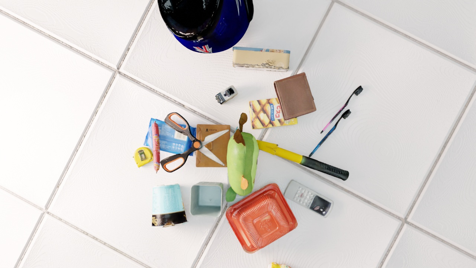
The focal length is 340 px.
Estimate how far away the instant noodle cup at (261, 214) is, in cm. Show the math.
Edges: (234, 233), (287, 203)
Physical span parallel to the image plane ≈ 18.0 cm
Apparent span = sqrt((287 - 234)^2 + (233 - 203)^2) = 61 px
Depth = focal length * physical span / apparent span = 340 * 18.0 / 61 = 100.3 cm
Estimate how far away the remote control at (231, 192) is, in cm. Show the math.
Edges: (225, 200), (248, 180)
Physical span parallel to the image plane ≈ 9.1 cm
Apparent span = sqrt((248 - 225)^2 + (200 - 180)^2) = 30 px
Depth = focal length * physical span / apparent span = 340 * 9.1 / 30 = 103.1 cm
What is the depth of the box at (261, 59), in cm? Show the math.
Edges: (233, 57), (289, 61)
Physical span parallel to the image plane ≈ 16.8 cm
Apparent span = sqrt((289 - 233)^2 + (61 - 57)^2) = 56 px
Depth = focal length * physical span / apparent span = 340 * 16.8 / 56 = 102.0 cm
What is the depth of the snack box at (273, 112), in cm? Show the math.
Edges: (251, 123), (296, 117)
Physical span parallel to the image plane ≈ 13.9 cm
Apparent span = sqrt((296 - 251)^2 + (123 - 117)^2) = 45 px
Depth = focal length * physical span / apparent span = 340 * 13.9 / 45 = 105.0 cm
